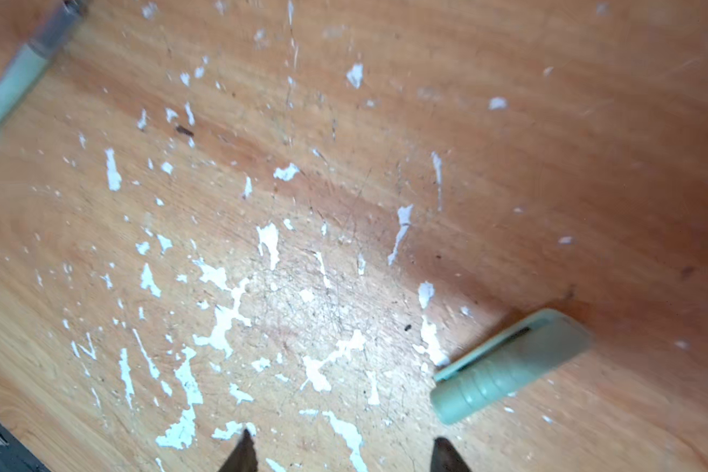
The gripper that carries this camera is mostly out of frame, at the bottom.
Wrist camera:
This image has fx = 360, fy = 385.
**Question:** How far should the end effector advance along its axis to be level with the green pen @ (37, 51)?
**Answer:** About 14.0 cm along the axis.

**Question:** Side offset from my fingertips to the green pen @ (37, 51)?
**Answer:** Close to 14.8 cm left.

